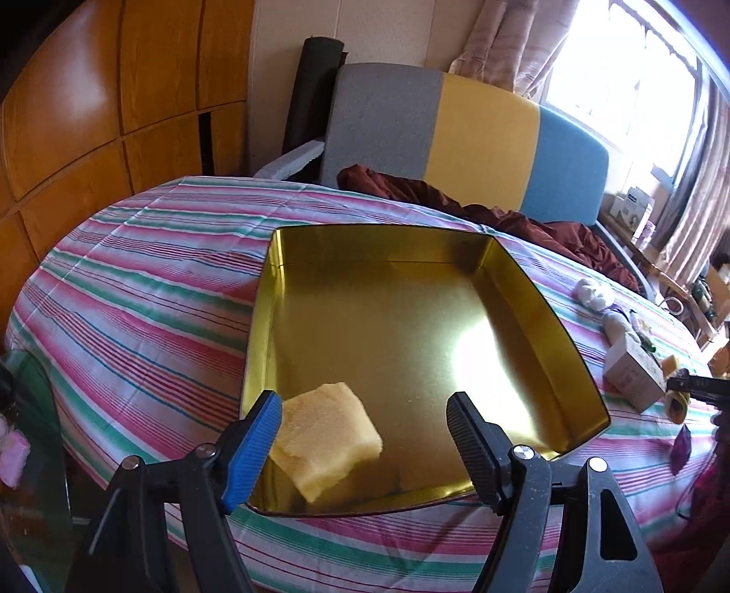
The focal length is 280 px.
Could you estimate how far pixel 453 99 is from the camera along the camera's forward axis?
27.90 inches

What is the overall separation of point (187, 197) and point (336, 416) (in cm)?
55.4

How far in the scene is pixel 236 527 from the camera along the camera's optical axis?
13.3 cm

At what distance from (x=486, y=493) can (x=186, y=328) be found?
283mm

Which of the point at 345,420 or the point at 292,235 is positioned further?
the point at 292,235

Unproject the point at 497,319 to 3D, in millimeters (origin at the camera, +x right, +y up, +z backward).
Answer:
(154, -1, -297)

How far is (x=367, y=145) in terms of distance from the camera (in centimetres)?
85.3

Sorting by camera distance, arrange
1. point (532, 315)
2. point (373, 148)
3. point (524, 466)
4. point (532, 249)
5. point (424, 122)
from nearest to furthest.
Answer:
point (524, 466), point (532, 315), point (532, 249), point (424, 122), point (373, 148)

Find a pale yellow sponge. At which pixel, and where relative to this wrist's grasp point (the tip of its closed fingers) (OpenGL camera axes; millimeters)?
[326,438], offset (-21, -36, -25)

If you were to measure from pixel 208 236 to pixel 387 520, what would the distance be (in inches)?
16.33

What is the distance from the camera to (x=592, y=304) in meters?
0.341

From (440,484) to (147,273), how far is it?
1.352ft

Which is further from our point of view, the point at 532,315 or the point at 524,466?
the point at 532,315

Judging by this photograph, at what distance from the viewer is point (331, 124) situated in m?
0.832

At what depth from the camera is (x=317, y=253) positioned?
1.055ft

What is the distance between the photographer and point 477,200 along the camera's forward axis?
883 mm

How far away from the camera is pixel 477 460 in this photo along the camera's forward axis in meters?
0.079

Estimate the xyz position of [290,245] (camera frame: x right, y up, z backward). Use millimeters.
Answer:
(-83, 83, -305)

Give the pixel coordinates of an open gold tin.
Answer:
[378, 237]
